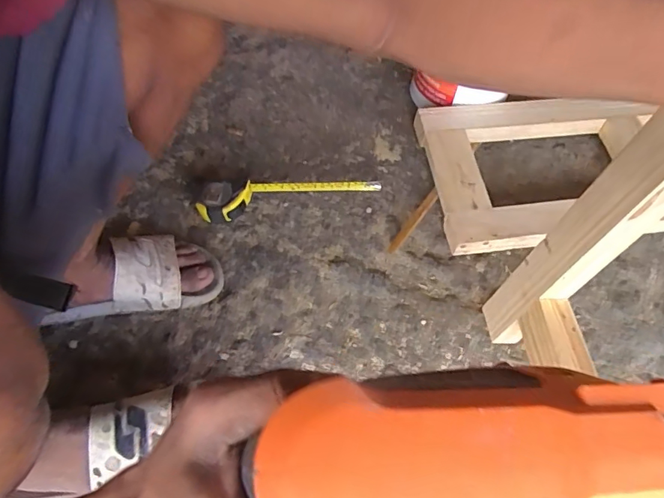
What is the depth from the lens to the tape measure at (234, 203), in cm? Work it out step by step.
Opposite edges: (195, 205), (381, 187)
Real size parallel to the image plane ~ 28.3 cm
Size in pixels = sqrt((381 - 195)**2 + (205 - 187)**2) = 187 px
Focal length ~ 470 px
Distance from the camera = focal length * real size / size in pixels = 470 * 28.3 / 187 = 71.1 cm
